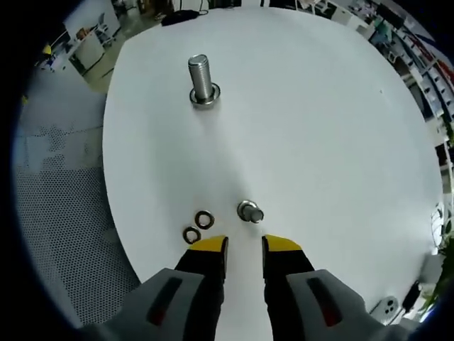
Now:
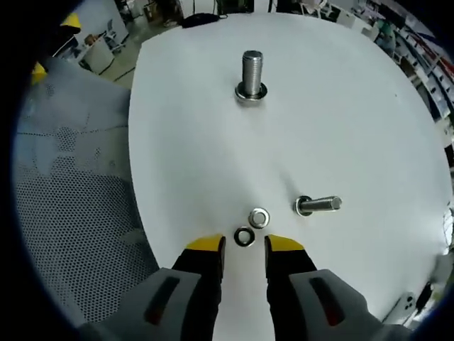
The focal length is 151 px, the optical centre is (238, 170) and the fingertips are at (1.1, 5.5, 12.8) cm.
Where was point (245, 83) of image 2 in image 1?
[196, 88]
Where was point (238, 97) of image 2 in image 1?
[192, 101]
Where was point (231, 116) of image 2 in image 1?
[185, 120]
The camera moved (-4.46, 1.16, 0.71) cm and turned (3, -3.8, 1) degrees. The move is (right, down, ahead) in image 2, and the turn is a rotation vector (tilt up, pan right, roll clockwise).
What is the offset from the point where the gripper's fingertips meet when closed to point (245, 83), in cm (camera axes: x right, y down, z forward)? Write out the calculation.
Same point in image 1: (196, 88)
Lens distortion: too large to triangulate
Estimated depth ≈ 14.1 cm
Right of the camera ≈ 0.8 cm
Down from the camera ≈ -9.3 cm
Offset = (right, down, depth) - fingertips = (0.8, -9.3, 14.1) - (1.1, 5.5, 12.8) = (-0.3, -14.8, 1.3) cm
Would the fingertips close on that exact spot? no
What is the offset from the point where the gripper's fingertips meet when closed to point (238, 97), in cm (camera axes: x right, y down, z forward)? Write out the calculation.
Same point in image 1: (192, 101)
Lens distortion: too large to triangulate
Estimated depth ≈ 15.7 cm
Right of the camera ≈ 0.1 cm
Down from the camera ≈ -8.3 cm
Offset = (right, down, depth) - fingertips = (0.1, -8.3, 15.7) - (1.1, 5.5, 12.8) = (-1.0, -13.8, 2.9) cm
Would the fingertips close on that exact spot? no
